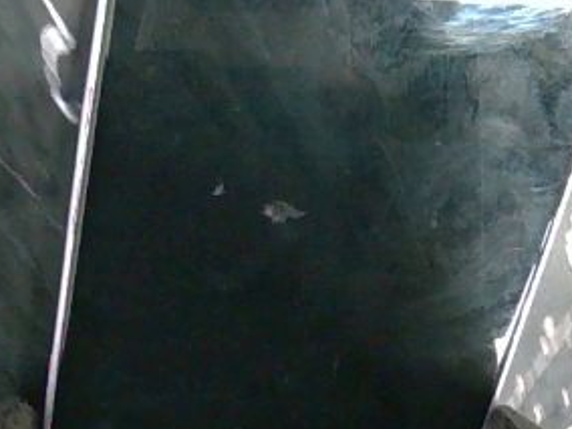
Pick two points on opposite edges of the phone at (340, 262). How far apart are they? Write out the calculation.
Actual size ≈ 7.5 cm
Edge pixels: (69, 226), (528, 287)
Apparent size = √((528 - 69)² + (287 - 226)²) = 463 px
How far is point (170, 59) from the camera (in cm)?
12.2
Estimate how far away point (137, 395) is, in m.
0.14
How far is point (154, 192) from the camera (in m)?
0.13
